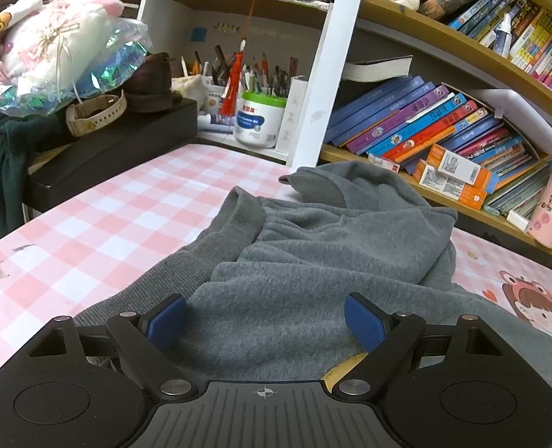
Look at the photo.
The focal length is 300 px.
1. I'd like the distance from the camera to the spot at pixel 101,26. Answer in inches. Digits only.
11.7
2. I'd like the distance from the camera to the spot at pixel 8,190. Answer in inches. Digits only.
9.3
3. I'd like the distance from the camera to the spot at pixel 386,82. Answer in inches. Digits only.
19.7
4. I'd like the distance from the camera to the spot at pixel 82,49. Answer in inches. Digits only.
11.0
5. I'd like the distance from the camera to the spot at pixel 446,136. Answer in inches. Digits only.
19.8
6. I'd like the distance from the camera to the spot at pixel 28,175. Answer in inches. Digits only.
9.9
